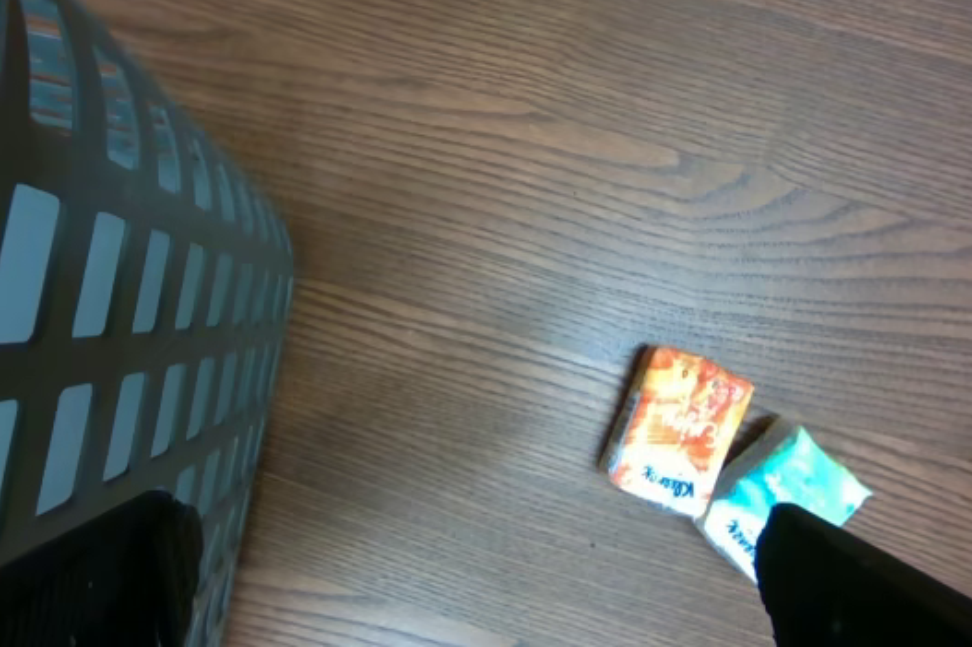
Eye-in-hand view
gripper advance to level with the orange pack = 18 cm
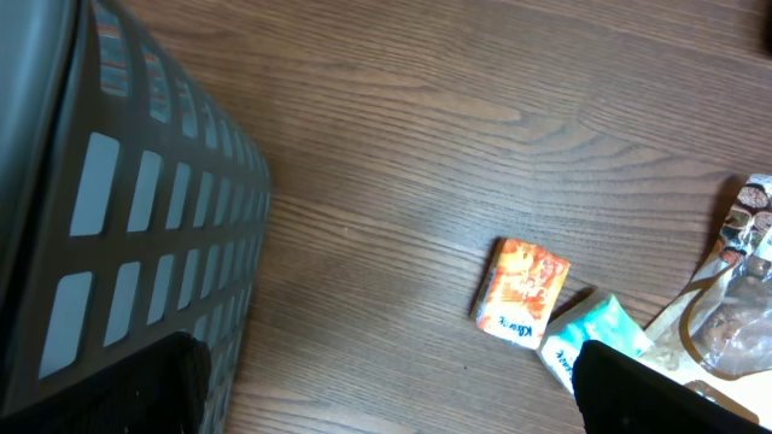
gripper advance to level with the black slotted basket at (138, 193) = 4 cm
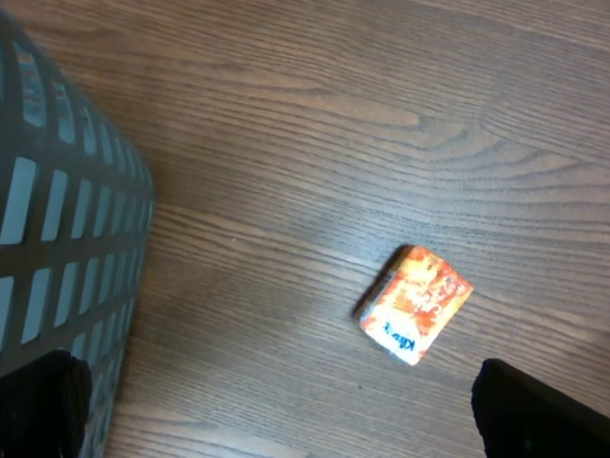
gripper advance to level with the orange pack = 18 cm
